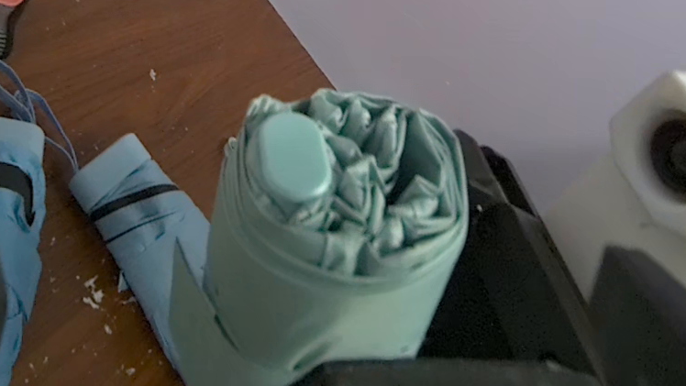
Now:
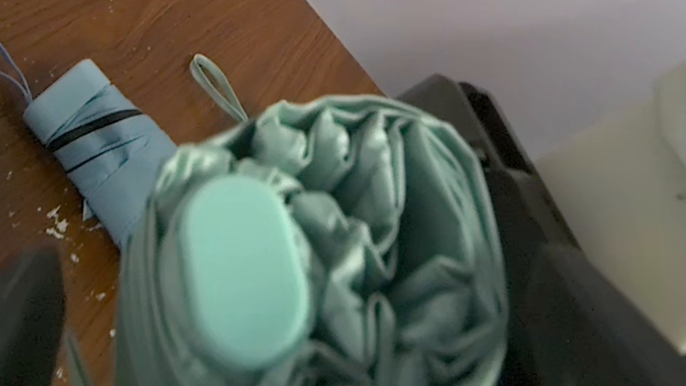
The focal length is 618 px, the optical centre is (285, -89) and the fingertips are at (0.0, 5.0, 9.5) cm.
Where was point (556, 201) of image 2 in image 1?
[554, 240]
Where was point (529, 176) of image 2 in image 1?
[532, 217]
